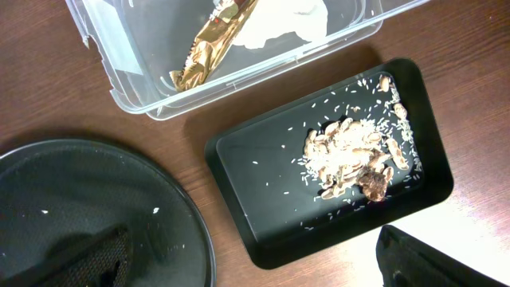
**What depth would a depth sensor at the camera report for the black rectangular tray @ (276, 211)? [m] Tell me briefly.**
0.355 m or so.

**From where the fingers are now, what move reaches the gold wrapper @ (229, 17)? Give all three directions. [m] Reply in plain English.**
0.026 m to the left, 0.079 m up and 0.227 m forward to reach the gold wrapper.

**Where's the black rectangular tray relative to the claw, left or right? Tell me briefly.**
Going by the photo, right.

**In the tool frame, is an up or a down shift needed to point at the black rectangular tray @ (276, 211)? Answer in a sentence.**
In the tool frame, pointing straight at the black rectangular tray @ (276, 211) requires the gripper to move down.

